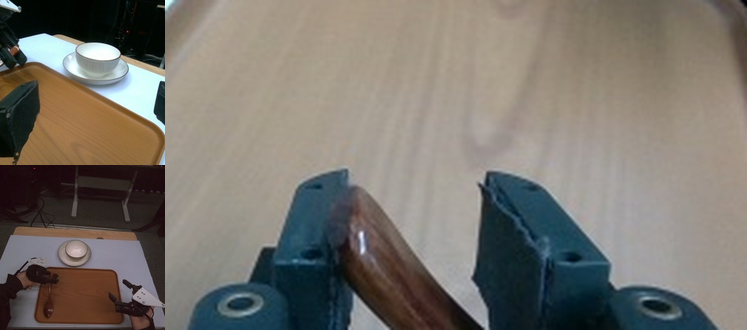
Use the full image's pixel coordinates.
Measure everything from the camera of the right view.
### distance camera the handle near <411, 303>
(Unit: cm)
8.2

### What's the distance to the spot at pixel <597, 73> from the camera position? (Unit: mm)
275

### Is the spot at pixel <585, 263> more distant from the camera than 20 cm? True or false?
false

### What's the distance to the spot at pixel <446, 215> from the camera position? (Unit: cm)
18.7

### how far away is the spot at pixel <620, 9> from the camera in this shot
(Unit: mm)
324

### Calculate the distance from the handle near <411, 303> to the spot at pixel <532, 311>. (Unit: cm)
1.8

